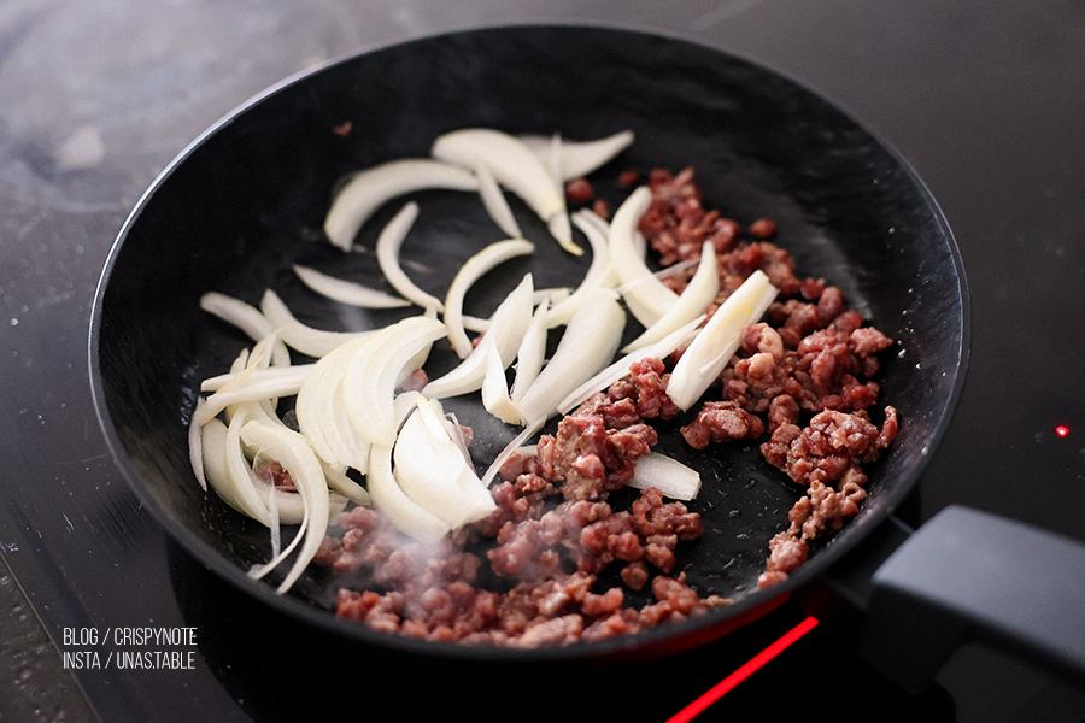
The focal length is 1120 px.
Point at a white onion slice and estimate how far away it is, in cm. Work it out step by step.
Position in the image: (303, 482)
Endpoints: (277, 425), (315, 553)
Apparent size = sqrt((315 - 277)^2 + (553 - 425)^2) = 134 px
Physical size: about 4.3 cm
Distance from the camera = focal length * physical size / apparent size = 1120 * 4.3 / 134 = 35.9 cm
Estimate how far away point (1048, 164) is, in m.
0.455
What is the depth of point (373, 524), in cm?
35.9
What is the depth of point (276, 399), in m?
0.393
